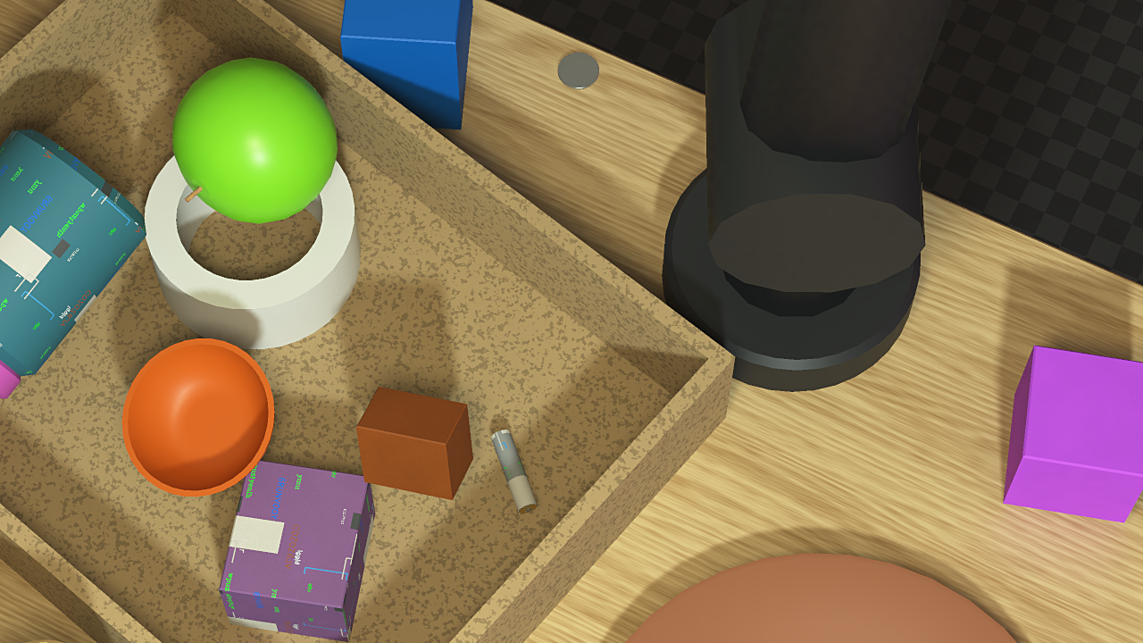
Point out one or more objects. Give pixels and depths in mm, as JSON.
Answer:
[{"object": "bowl", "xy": [198, 417], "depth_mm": 1287}, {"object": "battery", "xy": [513, 471], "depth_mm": 1317}]

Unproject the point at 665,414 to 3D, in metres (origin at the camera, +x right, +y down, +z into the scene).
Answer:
(0.046, 0.046, 1.264)

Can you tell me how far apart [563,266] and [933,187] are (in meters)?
1.155

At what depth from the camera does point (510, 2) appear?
2505mm

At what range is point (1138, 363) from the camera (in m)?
1.292

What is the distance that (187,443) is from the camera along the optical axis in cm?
128.5

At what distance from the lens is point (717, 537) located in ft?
4.320

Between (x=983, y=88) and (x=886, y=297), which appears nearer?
(x=886, y=297)

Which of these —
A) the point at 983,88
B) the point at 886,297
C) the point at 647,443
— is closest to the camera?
the point at 647,443

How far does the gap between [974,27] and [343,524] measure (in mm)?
1390

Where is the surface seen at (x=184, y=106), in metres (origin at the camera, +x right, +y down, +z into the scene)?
(-0.194, -0.108, 1.292)

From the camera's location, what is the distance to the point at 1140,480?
1270 mm

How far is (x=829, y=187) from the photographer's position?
3.873ft

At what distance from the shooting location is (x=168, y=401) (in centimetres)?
128.8

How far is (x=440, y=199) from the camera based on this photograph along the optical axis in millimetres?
1373

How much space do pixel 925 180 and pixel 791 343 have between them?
112.8 cm

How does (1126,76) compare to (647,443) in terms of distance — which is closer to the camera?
(647,443)

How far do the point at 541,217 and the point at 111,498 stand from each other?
263 millimetres
